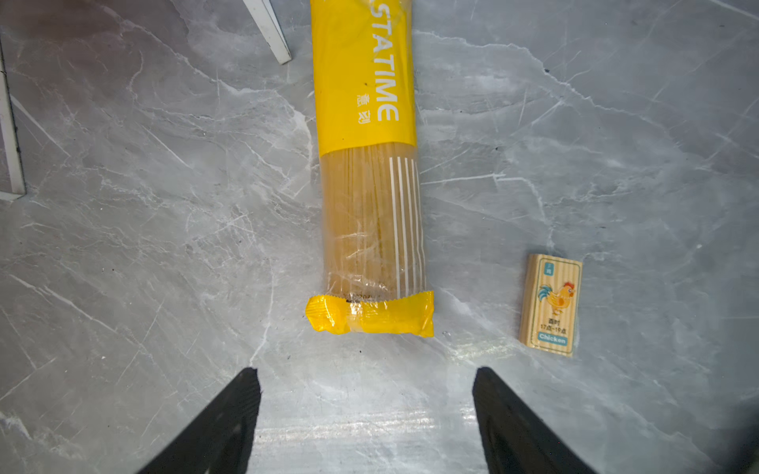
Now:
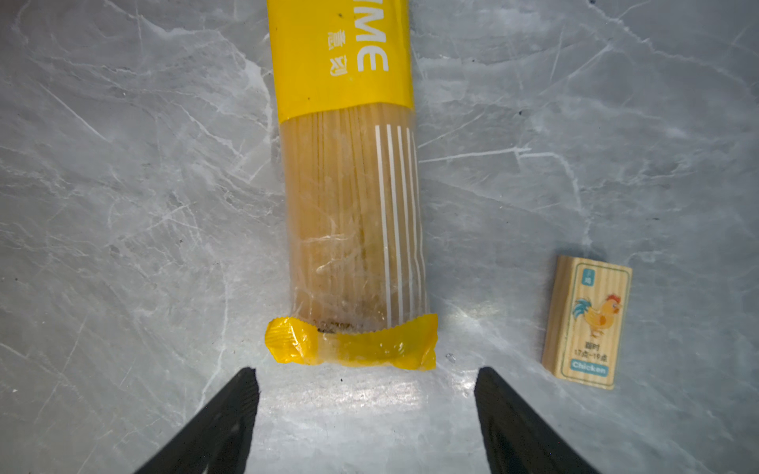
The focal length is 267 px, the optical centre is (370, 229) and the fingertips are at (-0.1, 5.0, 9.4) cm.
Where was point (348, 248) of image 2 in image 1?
[370, 241]
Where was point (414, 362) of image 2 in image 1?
[417, 327]
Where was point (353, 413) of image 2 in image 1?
[369, 378]
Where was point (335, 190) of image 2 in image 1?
[360, 201]
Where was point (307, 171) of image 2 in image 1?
[341, 188]
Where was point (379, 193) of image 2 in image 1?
[392, 203]
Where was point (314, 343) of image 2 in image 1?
[343, 313]
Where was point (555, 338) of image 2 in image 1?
[526, 317]
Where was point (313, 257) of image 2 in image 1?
[344, 249]
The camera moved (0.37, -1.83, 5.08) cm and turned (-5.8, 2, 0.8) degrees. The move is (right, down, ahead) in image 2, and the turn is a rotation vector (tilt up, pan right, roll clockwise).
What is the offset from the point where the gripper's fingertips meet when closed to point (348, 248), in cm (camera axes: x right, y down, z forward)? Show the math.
Match in image 1: (370, 241)
Lens distortion: small
Without the rotation = (370, 241) rotated by (5.8, -2, -0.8) degrees = (361, 214)
Shift in y = 214 - 248 = -34 px
Pixels from centre = 214 - 229 = -15 px
Depth = (focal length · move down - pixels from centre · move ahead) / shift = (267 · (-1.83) - (-15) · 5.08) / (-34) = (-488.61 - (-76.2)) / (-34) = -412.41 / (-34) = 12.1 cm
Right of the camera = (x - centre x) · depth / focal length = (348 - 370) · 12.1 / 267 = -1.0 cm
Down from the camera = (y - centre y) · depth / focal length = (248 - 229) · 12.1 / 267 = 0.9 cm
Offset = (right, down, depth) - fingertips = (-1.0, 0.9, 12.1) - (-0.1, 5.0, 9.4) = (-0.9, -4.1, 2.7) cm
Between the fingers? no
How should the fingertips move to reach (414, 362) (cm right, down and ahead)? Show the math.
Match in image 1: (417, 327)
Lens distortion: small
Without the rotation = (417, 327) rotated by (5.8, -2, -0.8) degrees = (407, 296)
Shift in y = 296 - 362 = -66 px
Pixels from centre = 296 - 229 = 67 px
Depth = (focal length · move down - pixels from centre · move ahead) / shift = (267 · (-1.83) - 67 · 5.08) / (-66) = (-488.61 - 340.36) / (-66) = -828.97 / (-66) = 12.6 cm
Right of the camera ≈ 2.1 cm
Down from the camera ≈ 5.9 cm
Offset = (right, down, depth) - fingertips = (2.1, 5.9, 12.6) - (-0.1, 5.0, 9.4) = (2.2, 0.9, 3.2) cm
Between the fingers? no
